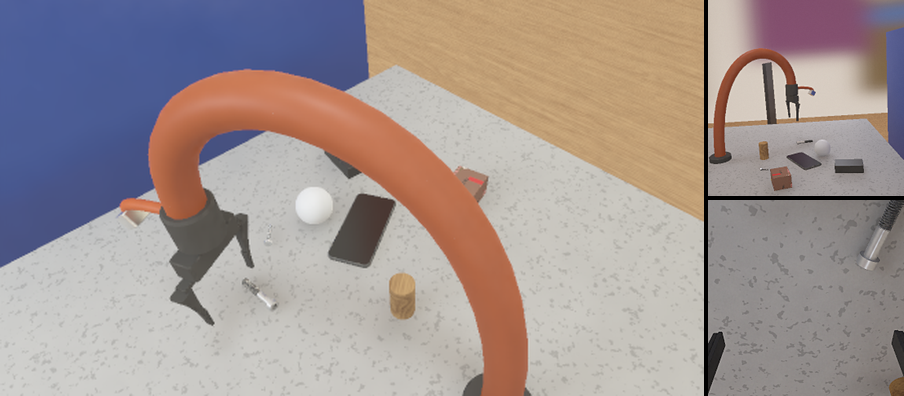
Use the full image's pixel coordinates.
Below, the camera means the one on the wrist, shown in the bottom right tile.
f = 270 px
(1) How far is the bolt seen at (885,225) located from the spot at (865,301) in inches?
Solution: approx 3.3 in
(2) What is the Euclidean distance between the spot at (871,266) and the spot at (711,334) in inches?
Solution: Estimated: 7.3 in.
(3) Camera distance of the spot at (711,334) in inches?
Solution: Somewhere near 11.6 in.
